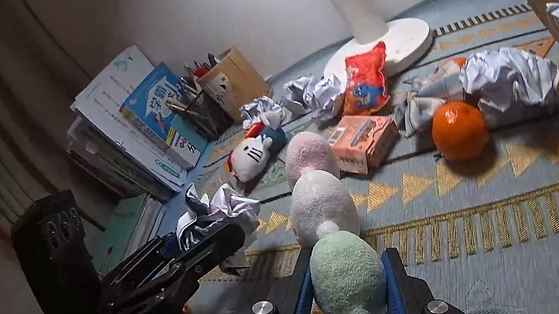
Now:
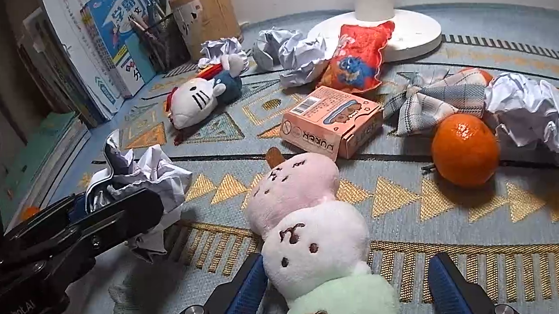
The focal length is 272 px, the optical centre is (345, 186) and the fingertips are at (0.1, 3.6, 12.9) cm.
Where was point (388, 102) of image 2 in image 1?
[396, 112]
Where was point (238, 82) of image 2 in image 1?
[280, 132]
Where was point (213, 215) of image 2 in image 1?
[289, 238]
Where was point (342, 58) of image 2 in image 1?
[353, 87]
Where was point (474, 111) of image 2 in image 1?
[457, 97]
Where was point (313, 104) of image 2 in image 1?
[340, 134]
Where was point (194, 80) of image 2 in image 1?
[245, 141]
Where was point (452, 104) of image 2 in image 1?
[439, 97]
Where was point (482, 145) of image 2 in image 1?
[466, 124]
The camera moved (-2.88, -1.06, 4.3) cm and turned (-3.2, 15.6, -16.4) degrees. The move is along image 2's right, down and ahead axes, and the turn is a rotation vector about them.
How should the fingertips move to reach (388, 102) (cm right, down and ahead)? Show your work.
Match in image 1: (396, 112)
Lens distortion: small
With the camera's turn undone = (396, 112) rotated by (3.2, -15.6, 16.4) degrees = (343, 104)
Parallax in x = 343 − 388 = -45 px
Pixels from centre = 343 − 345 = -2 px
Depth = (focal length × move right − pixels from centre × move ahead) / parallax = (272 × (-2.88) − (-2) × 4.3) / (-45) = (-783.36 − (-8.6)) / (-45) = -774.76 / (-45) = 17.2 cm
Right of the camera ≈ 2.8 cm
Down from the camera ≈ -5.6 cm
Offset = (right, down, depth) − fingertips = (2.8, -5.6, 17.2) − (0.1, 3.6, 12.9) = (2.7, -9.2, 4.3) cm
Is that point where the fingertips would close? no
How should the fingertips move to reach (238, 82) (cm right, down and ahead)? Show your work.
Match in image 1: (280, 132)
Lens distortion: too large to triangulate
Estimated depth ≈ 23.7 cm
Right of the camera ≈ -10.6 cm
Down from the camera ≈ -10.2 cm
Offset = (right, down, depth) − fingertips = (-10.6, -10.2, 23.7) − (0.1, 3.6, 12.9) = (-10.7, -13.8, 10.8) cm
Is that point where the fingertips would close? no
